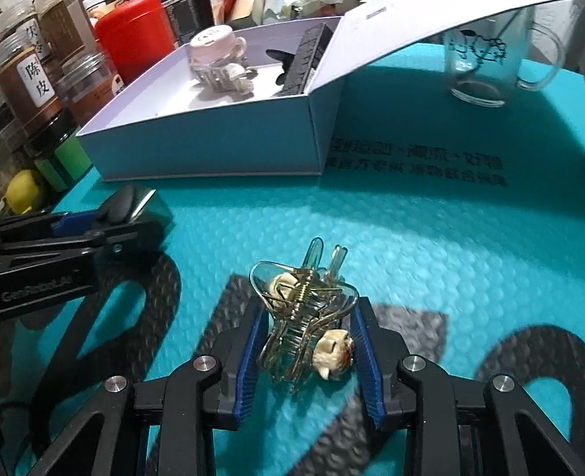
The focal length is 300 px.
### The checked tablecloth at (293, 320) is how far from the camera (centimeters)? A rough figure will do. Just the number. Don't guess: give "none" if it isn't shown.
none

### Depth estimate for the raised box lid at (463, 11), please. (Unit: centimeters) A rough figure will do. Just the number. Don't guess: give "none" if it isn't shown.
10

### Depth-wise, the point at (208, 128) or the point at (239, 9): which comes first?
point at (208, 128)

